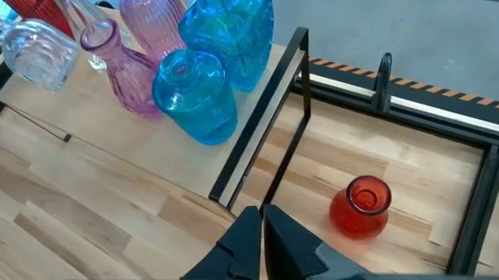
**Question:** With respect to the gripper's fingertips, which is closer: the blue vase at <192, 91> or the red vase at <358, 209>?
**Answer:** The blue vase.

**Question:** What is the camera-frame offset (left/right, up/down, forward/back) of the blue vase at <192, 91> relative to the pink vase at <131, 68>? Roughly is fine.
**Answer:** 65 mm to the right, 34 mm down, 48 mm back.

